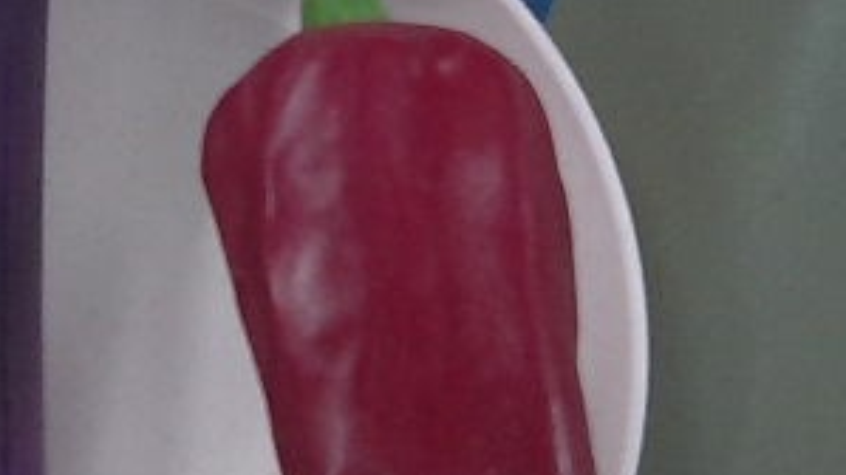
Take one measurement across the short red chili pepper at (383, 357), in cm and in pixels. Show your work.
Physical size ≈ 3.0 cm
Edges: (264, 381), (575, 319)
Apparent size = sqrt((575 - 264)^2 + (381 - 319)^2) = 317 px
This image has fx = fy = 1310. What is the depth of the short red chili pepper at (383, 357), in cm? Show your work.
Distance = focal length * physical size / apparent size = 1310 * 3.0 / 317 = 12.4 cm
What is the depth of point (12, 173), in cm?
21.4
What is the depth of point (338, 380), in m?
0.117
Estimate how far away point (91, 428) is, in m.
0.260
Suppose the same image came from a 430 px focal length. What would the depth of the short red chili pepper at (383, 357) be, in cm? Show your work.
Distance = focal length * physical size / apparent size = 430 * 3.0 / 317 = 4.1 cm
